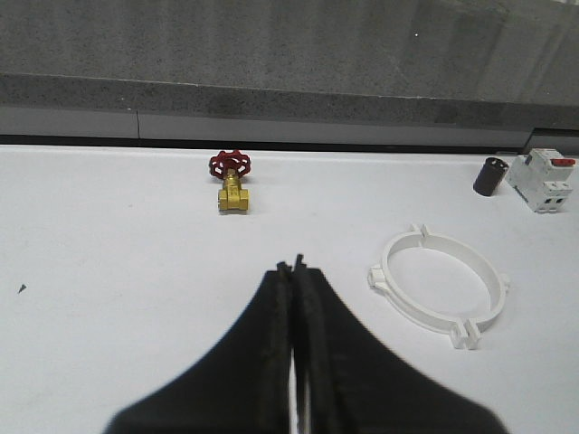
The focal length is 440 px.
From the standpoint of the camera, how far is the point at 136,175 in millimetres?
550

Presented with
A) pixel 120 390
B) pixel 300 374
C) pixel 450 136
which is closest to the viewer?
pixel 300 374

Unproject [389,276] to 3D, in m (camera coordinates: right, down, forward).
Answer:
(0.102, 0.081, 0.455)

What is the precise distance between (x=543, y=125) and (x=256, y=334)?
73.3cm

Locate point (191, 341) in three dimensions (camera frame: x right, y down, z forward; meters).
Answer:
(-0.086, 0.126, 0.388)

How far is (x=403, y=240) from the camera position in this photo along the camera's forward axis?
0.506 metres

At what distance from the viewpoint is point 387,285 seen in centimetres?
45.2

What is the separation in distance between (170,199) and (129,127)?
0.130 m

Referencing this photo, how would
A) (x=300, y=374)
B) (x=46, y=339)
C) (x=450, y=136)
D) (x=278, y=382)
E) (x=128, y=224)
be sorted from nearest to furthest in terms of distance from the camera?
(x=278, y=382) < (x=300, y=374) < (x=46, y=339) < (x=128, y=224) < (x=450, y=136)

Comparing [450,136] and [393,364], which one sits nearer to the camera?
[393,364]

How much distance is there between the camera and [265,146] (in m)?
0.637

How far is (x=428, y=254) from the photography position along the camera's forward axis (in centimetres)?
51.5

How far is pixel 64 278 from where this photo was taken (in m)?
0.420

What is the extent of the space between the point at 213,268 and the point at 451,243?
276mm

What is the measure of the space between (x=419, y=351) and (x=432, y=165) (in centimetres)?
32.5

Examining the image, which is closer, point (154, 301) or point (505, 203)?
point (154, 301)

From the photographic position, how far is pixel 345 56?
0.702 m

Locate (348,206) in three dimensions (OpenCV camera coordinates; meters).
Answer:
(0.074, 0.012, 0.561)

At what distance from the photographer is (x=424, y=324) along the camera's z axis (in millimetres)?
431

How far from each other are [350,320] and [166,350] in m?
0.327

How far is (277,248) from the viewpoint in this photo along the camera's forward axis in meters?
0.488

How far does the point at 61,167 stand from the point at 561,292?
596 millimetres

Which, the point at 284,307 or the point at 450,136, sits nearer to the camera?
the point at 284,307
